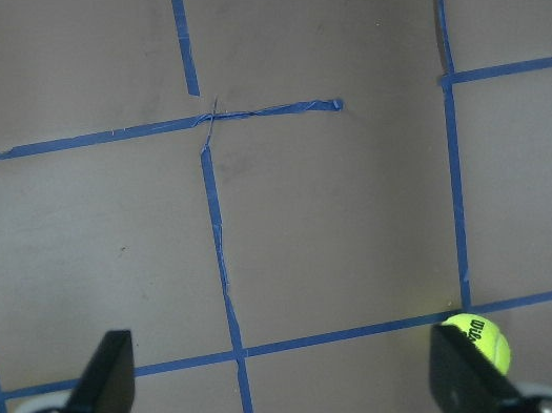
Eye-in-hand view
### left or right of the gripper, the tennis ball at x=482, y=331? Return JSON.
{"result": "right"}

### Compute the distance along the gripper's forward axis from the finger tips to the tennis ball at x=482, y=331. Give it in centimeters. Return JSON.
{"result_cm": 28.0}

